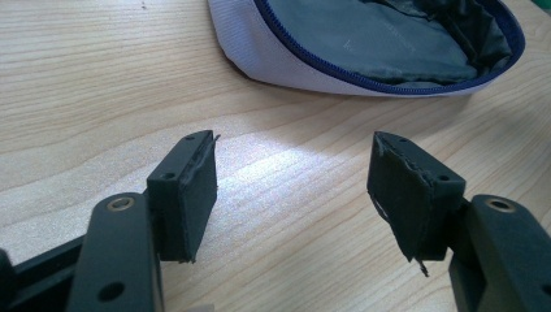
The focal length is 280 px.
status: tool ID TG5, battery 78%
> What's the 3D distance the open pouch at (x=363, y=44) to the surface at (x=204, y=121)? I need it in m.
0.129 metres
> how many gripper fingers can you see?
two
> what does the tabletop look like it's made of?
wood or wood-look laminate
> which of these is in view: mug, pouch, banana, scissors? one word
Pouch
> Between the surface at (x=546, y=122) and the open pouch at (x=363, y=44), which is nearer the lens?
the open pouch at (x=363, y=44)
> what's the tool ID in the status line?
The tool ID is TG5.
